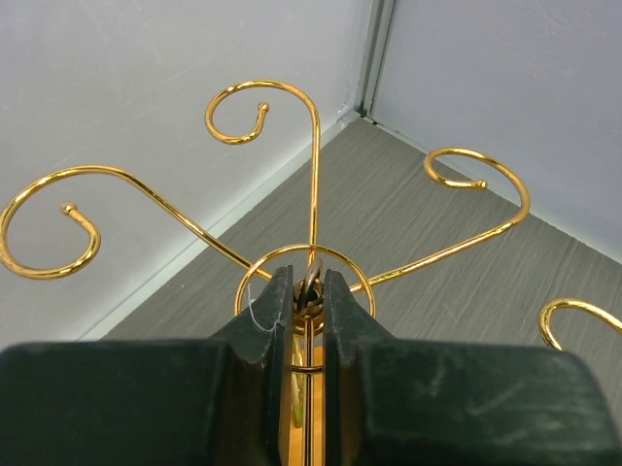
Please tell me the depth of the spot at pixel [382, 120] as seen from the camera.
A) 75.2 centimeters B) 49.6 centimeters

A

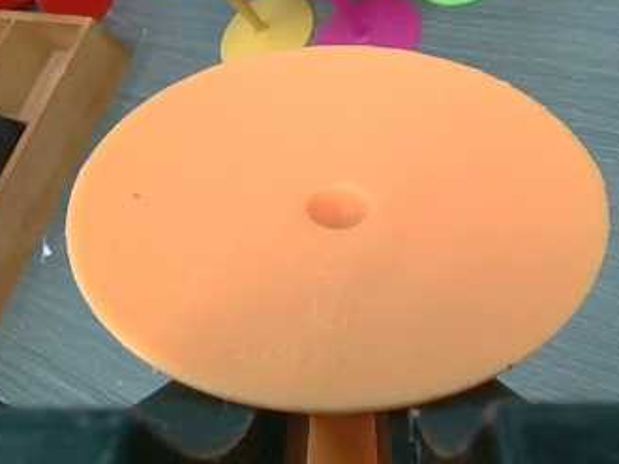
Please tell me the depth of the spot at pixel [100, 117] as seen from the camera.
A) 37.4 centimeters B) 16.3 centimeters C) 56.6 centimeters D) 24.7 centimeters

C

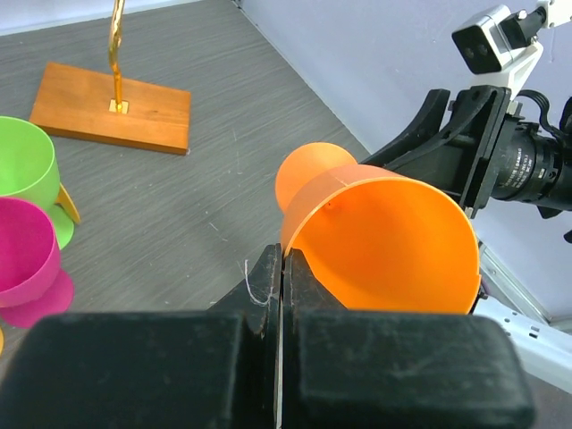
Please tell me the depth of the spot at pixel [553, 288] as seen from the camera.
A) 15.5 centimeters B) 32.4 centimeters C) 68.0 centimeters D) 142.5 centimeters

C

